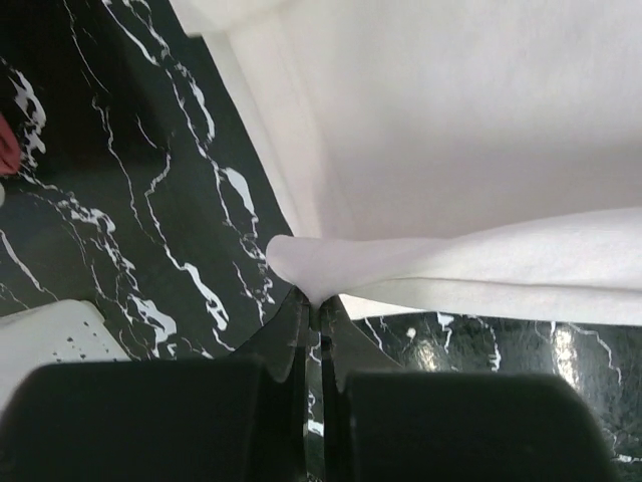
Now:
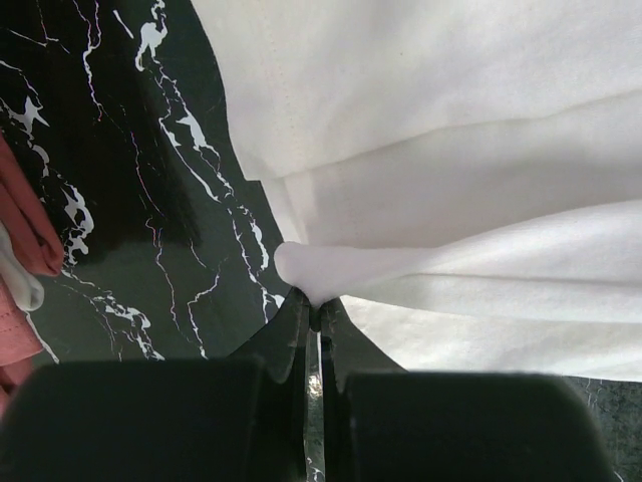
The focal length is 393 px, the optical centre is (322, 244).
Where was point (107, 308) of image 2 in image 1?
[73, 214]
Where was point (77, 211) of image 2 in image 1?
[28, 101]
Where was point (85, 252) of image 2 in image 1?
[43, 151]
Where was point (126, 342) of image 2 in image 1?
[96, 252]
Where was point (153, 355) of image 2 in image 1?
[123, 264]
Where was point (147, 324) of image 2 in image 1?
[112, 227]
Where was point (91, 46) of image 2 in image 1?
out of view
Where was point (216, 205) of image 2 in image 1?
[156, 70]
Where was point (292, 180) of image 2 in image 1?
[219, 17]
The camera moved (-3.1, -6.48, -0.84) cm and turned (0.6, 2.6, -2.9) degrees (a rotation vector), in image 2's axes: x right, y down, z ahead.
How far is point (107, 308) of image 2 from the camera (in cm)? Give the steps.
Same point in image 1: (73, 214)
Lens distortion: small
With the camera's turn undone = (73, 214) rotated by (-0.6, -2.6, 2.9) degrees = (49, 204)
Shift in y = 204 - 308 = -104 px
Pixels from centre = 204 - 244 = -40 px
Depth = (focal length * move down - pixels from centre * move ahead) / shift = (393 * (-6.48) - (-40) * (-0.84)) / (-104) = (-2546.64 - 33.6) / (-104) = -2580.24 / (-104) = 24.8 cm
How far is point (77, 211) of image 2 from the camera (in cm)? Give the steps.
Same point in image 1: (28, 101)
Lens distortion: small
With the camera's turn undone = (28, 101) rotated by (-0.6, -2.6, 2.9) degrees = (8, 85)
Shift in y = 85 - 211 = -126 px
Pixels from centre = 85 - 244 = -159 px
Depth = (focal length * move down - pixels from centre * move ahead) / shift = (393 * (-6.48) - (-159) * (-0.84)) / (-126) = (-2546.64 - 133.56) / (-126) = -2680.2 / (-126) = 21.3 cm
